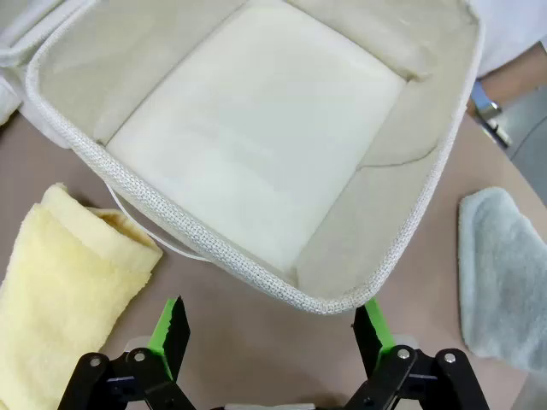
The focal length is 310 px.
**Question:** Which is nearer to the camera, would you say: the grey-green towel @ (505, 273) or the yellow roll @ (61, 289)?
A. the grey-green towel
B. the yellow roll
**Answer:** B

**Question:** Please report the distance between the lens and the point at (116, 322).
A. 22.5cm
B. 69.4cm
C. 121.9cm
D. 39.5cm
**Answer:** A

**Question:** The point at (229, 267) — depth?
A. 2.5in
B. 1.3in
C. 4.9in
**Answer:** C

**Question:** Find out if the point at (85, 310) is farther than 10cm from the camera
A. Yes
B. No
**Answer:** A

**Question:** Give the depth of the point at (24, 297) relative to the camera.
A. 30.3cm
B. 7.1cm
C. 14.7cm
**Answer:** C

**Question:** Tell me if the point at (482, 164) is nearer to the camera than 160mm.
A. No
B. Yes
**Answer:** A

